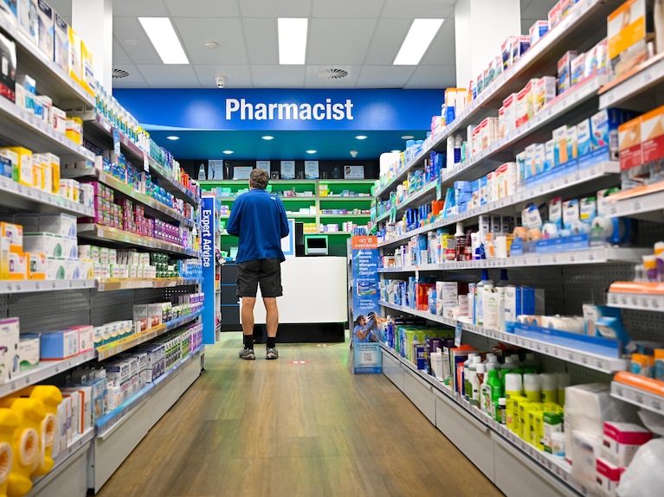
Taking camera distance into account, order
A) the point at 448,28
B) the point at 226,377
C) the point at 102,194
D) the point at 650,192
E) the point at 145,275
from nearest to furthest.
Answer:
the point at 650,192 → the point at 102,194 → the point at 145,275 → the point at 226,377 → the point at 448,28

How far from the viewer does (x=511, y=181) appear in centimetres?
258

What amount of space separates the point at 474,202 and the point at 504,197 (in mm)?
469

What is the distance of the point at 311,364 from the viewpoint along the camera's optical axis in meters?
5.91

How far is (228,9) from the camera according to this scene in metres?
5.94

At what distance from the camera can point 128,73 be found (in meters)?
7.78

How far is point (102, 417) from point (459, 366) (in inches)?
79.3

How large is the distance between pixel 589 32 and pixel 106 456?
9.92 ft

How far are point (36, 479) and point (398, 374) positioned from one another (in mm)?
3296

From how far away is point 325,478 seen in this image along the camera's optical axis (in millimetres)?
2633

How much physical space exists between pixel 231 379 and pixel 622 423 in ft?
12.9

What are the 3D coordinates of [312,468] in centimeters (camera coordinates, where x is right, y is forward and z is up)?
(-10, 276, -118)

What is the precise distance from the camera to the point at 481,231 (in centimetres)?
298

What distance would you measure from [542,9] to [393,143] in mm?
4085

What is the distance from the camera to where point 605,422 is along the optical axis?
175cm

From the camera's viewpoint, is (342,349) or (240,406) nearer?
(240,406)

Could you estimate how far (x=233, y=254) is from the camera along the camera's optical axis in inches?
440

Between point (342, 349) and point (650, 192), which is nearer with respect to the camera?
point (650, 192)

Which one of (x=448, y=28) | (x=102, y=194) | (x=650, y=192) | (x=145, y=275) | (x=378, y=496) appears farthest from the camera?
(x=448, y=28)

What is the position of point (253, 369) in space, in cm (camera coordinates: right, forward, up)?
(-86, 559, -132)

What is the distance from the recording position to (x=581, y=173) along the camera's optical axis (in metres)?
1.92

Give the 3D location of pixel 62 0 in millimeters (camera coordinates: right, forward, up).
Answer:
(-2983, 5642, 2752)

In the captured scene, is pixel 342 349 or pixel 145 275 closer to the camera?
pixel 145 275
